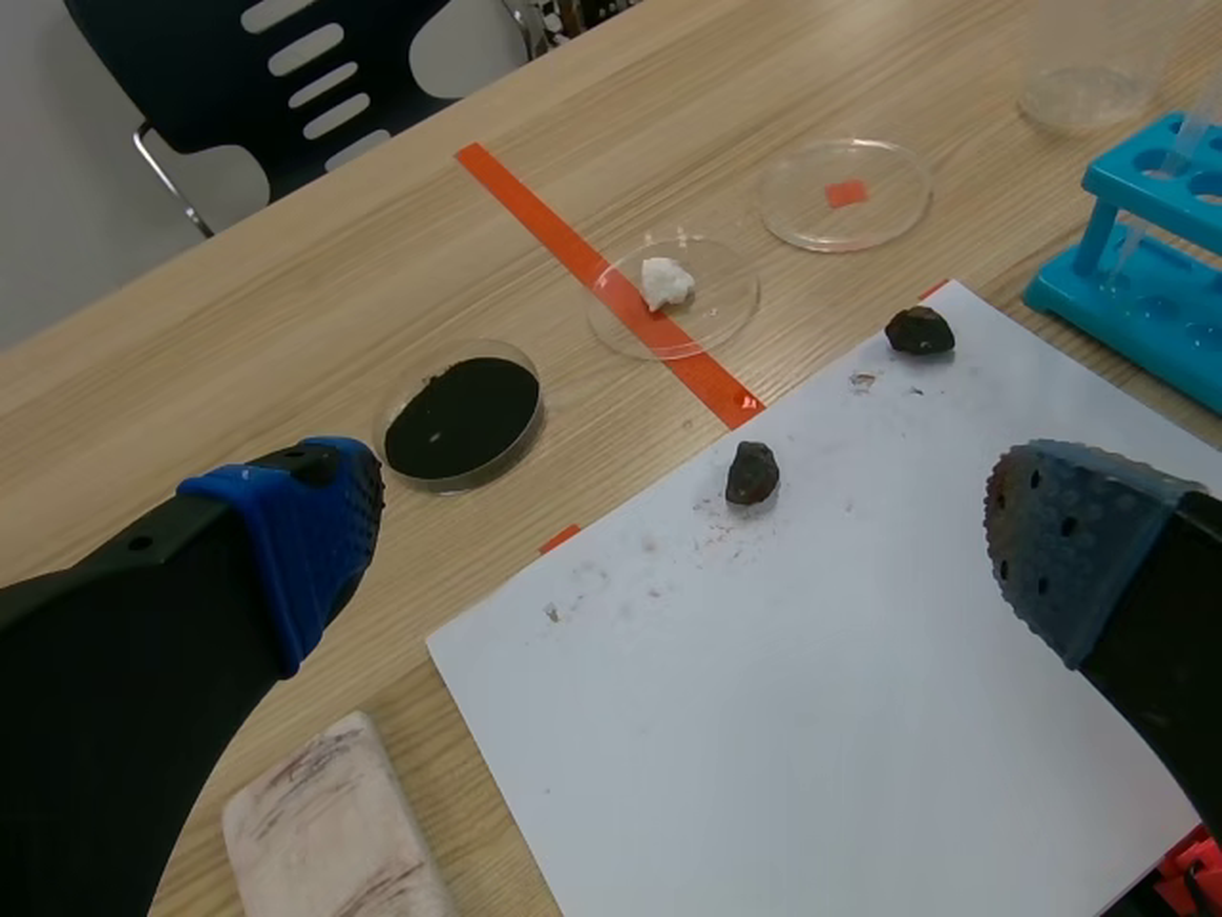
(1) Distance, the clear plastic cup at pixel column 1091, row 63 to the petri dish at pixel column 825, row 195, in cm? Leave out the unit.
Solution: 14.1
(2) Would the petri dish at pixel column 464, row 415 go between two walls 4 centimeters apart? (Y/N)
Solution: N.
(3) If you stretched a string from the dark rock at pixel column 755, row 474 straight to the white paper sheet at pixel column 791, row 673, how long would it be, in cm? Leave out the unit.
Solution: 8.1
